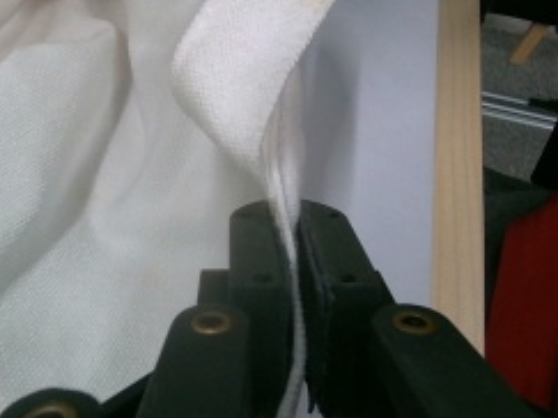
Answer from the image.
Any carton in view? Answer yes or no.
no

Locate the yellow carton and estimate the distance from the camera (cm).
can't see any yellow carton

Quick one: depth of the white handle strap located at (260, 63), in cm? A rough figure will do.
12 centimetres

